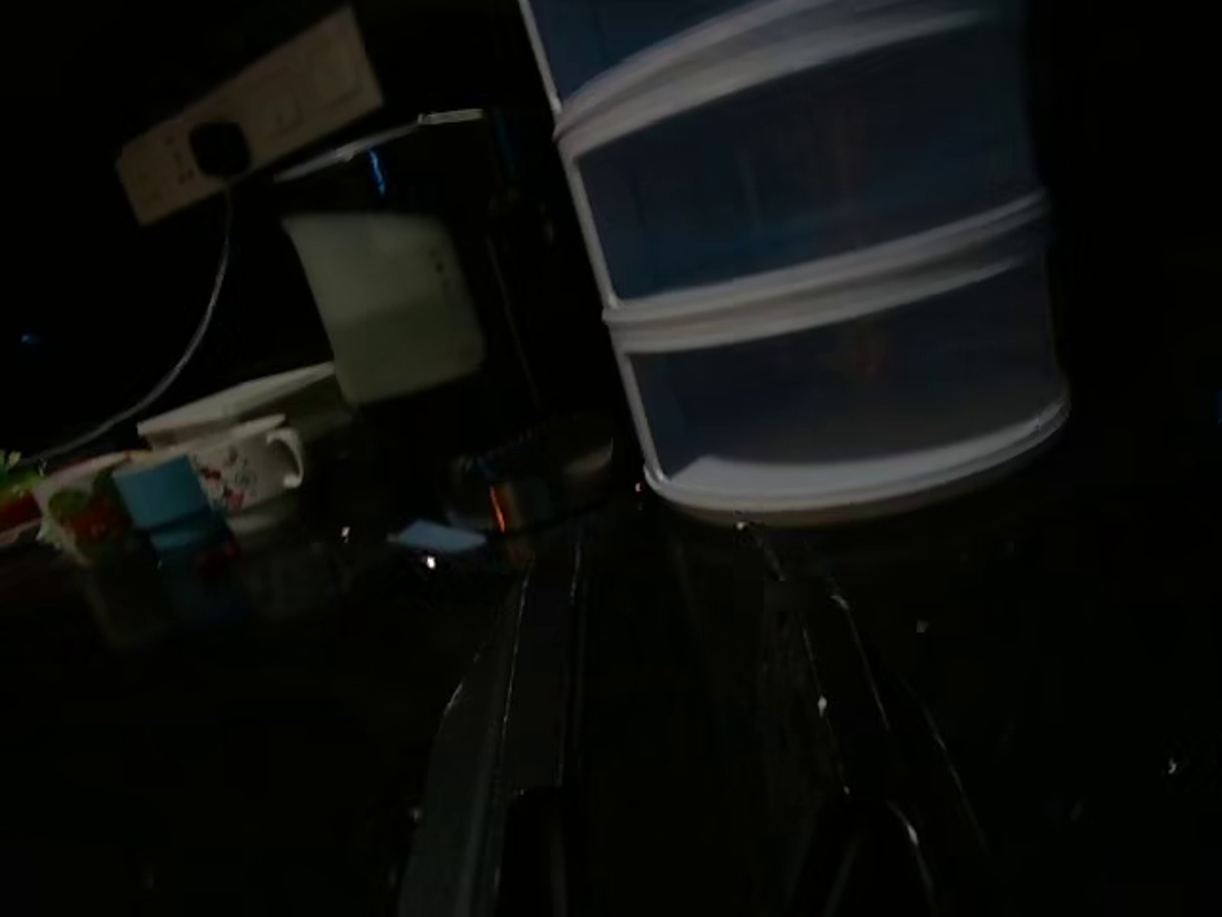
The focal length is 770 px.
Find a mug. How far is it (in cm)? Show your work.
Pixel: (86, 516)
Opposite edges: (78, 464), (109, 558)
Size in the image = √((109 - 78)² + (558 - 464)²) = 99 px
Actual size ≈ 8.4 cm
Depth = focal length × actual size / size in the image = 770 × 8.4 / 99 = 65.3 cm
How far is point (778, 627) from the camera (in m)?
0.089
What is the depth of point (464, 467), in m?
0.501
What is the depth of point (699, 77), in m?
0.305
